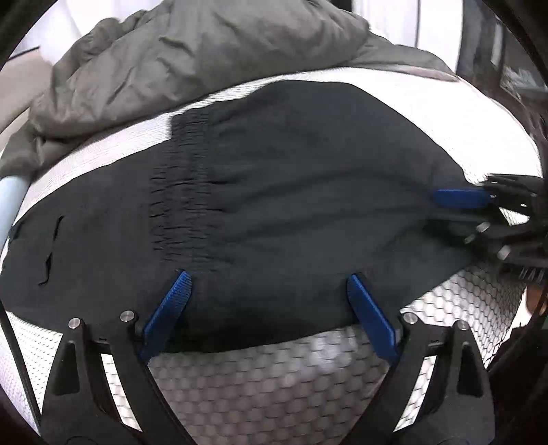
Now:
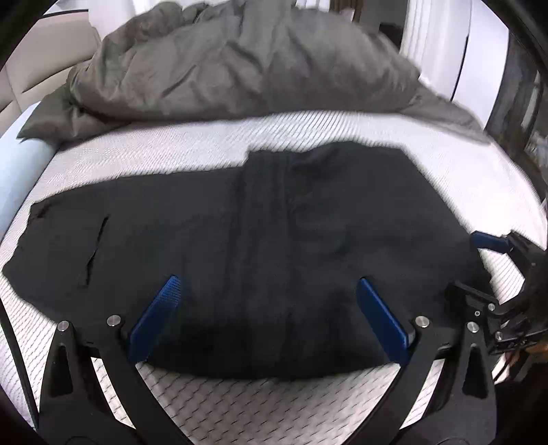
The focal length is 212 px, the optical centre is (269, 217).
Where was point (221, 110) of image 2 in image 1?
[164, 101]
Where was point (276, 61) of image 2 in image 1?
[205, 41]
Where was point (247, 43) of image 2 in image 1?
[175, 34]
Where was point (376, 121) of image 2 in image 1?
[324, 74]
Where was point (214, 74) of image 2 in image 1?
[150, 70]
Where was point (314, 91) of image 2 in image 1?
[250, 59]
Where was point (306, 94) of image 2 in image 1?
[242, 64]
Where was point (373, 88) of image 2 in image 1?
[313, 42]
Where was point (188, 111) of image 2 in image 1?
[133, 111]
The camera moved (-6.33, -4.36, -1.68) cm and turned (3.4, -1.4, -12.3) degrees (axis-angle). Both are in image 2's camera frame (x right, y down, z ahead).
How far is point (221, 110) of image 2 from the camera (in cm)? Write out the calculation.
Match in image 1: (164, 101)
Lens distortion: too large to triangulate
Depth: about 40.4 cm
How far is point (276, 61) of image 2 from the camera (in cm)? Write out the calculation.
Match in image 1: (205, 41)
Lens distortion: too large to triangulate
Depth: about 36.1 cm
